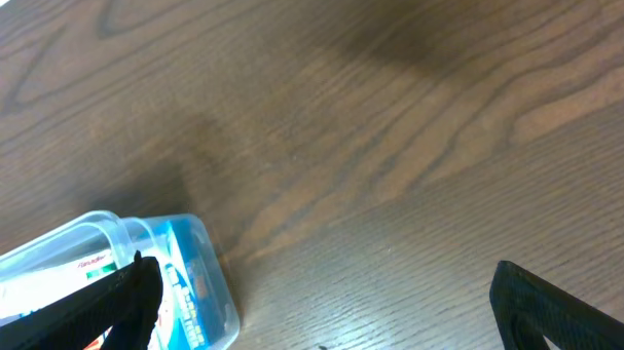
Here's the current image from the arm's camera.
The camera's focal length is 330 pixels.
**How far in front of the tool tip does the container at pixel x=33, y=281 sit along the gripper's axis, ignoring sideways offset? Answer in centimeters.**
9.2 cm

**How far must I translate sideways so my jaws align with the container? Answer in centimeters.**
19.2 cm left

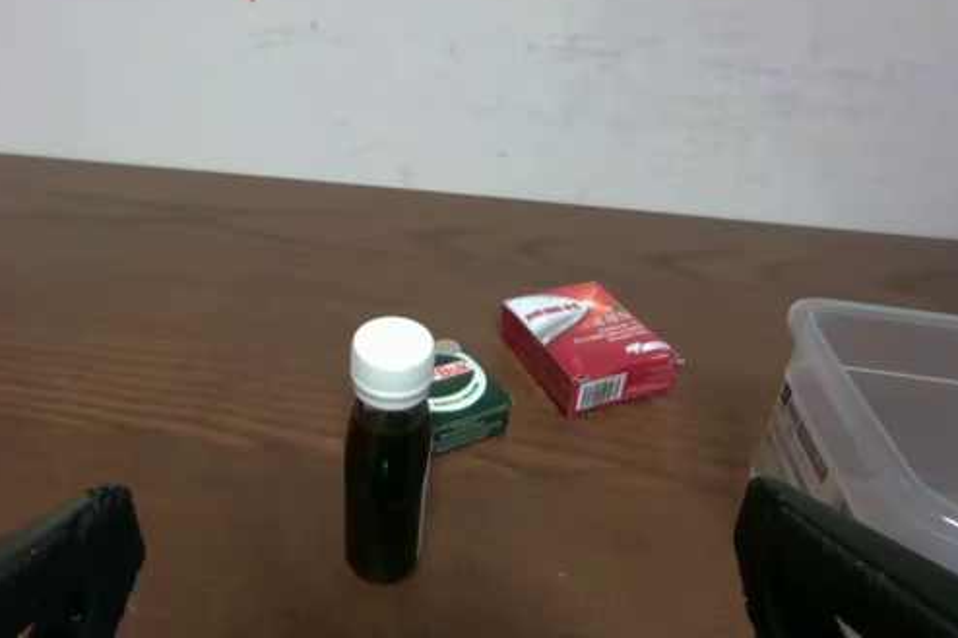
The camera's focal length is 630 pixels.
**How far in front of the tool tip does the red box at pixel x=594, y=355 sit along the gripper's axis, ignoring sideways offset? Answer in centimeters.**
23.0 cm

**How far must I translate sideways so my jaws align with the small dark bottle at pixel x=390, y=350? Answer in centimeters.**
1.0 cm left

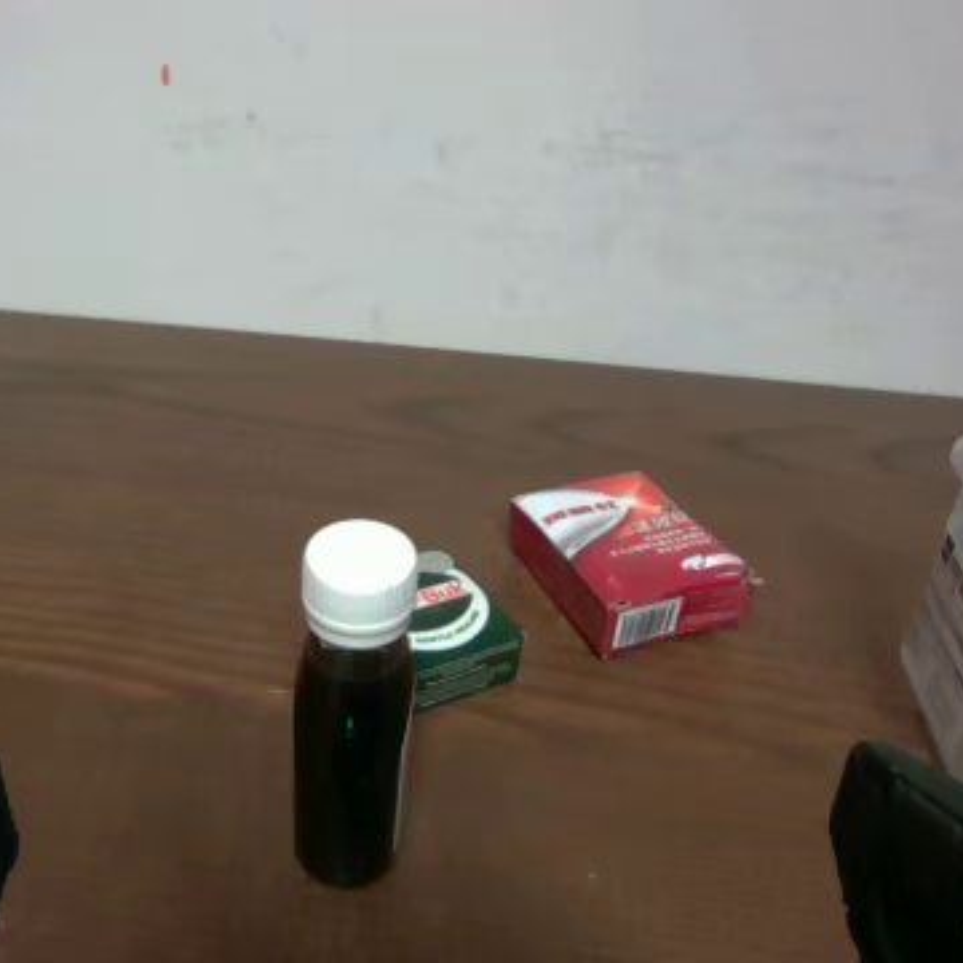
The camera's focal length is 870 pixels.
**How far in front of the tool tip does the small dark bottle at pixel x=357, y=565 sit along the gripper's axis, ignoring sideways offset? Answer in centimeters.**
11.3 cm

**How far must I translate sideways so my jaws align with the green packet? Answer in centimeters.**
2.4 cm right

